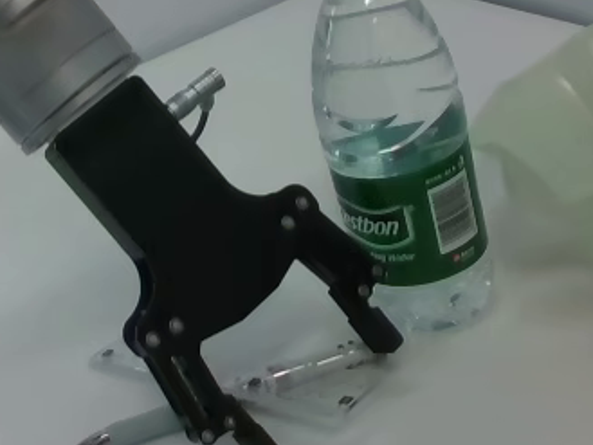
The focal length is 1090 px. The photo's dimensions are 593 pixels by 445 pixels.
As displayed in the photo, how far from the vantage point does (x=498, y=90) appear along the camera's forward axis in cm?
54.4

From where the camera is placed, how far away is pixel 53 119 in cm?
35.5

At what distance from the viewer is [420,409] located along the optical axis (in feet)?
1.423

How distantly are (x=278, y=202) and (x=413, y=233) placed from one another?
3.04 inches

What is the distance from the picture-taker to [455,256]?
0.454 m

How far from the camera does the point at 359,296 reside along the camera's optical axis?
0.434m

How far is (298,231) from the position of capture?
0.400m

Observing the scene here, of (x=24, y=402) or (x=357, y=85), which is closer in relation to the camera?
(x=357, y=85)

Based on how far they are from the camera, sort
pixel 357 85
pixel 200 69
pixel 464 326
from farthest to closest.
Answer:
pixel 200 69
pixel 464 326
pixel 357 85

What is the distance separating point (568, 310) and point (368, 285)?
3.67 inches

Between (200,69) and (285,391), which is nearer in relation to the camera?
(285,391)

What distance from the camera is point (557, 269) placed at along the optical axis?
49.5 cm

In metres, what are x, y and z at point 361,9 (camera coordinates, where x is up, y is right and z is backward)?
(0.080, 0.024, -0.412)

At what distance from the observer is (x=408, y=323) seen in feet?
1.555

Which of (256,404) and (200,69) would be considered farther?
(200,69)

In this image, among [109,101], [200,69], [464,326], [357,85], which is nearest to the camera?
[109,101]

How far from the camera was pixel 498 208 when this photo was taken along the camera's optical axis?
0.552 m

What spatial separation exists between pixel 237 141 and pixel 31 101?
358 millimetres

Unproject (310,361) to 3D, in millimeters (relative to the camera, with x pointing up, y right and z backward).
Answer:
(-60, 6, -467)

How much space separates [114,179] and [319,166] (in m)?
0.290

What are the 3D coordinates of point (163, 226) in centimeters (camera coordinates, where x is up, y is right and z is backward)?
(-0.1, -4.6, -37.1)

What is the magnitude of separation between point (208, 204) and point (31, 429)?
17.3cm

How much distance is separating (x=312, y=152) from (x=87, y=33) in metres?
0.319
